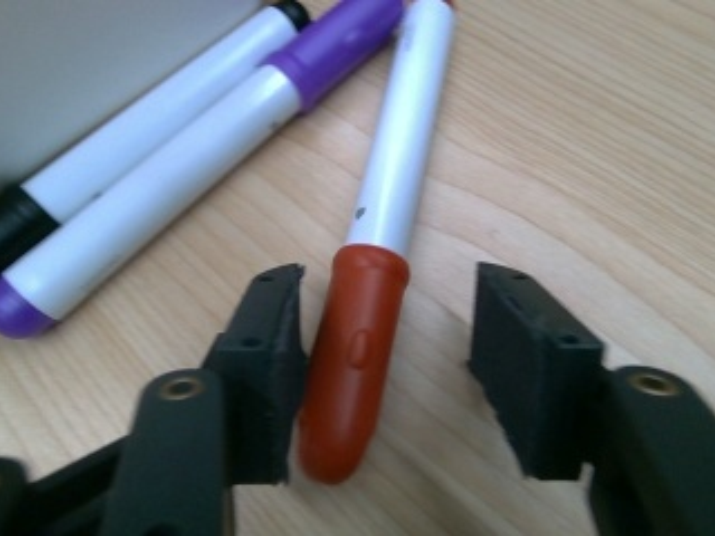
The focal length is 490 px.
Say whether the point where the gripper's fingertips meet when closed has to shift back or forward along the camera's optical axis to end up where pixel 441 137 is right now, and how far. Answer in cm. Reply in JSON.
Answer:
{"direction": "forward", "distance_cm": 2.3}

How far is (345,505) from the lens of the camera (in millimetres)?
99

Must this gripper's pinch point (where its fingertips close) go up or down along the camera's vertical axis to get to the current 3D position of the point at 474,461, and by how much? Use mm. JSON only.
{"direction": "down", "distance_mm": 34}

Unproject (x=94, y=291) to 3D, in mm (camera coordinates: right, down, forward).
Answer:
(-64, 6, 116)

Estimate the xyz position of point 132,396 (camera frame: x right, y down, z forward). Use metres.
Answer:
(-0.050, 0.029, 0.107)

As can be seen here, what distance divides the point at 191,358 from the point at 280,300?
0.142 feet

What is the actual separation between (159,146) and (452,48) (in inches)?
3.60

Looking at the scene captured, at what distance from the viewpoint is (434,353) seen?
111 millimetres

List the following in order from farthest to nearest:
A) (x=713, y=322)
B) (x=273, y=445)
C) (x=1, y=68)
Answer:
1. (x=713, y=322)
2. (x=1, y=68)
3. (x=273, y=445)

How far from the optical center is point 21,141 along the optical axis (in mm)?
108

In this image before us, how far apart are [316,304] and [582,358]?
64 mm

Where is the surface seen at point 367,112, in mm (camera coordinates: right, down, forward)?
(3, -44, 139)

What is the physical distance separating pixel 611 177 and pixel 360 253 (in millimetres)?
74

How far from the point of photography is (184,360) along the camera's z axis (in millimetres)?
110

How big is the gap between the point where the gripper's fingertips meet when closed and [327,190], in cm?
3.4

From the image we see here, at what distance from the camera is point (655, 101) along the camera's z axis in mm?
140

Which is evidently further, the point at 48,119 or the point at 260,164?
the point at 260,164

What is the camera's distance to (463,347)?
0.112 metres

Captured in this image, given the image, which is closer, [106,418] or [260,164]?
[106,418]

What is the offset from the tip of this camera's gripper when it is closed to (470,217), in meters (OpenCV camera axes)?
(0.022, -0.019, 0.013)

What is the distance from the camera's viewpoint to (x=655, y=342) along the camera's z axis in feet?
0.369

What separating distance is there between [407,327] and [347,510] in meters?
0.041

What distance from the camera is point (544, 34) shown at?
15.1 cm

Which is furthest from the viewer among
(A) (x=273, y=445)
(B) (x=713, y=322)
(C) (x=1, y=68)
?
(B) (x=713, y=322)

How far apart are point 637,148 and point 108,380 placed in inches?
5.81

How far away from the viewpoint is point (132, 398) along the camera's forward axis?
107 mm
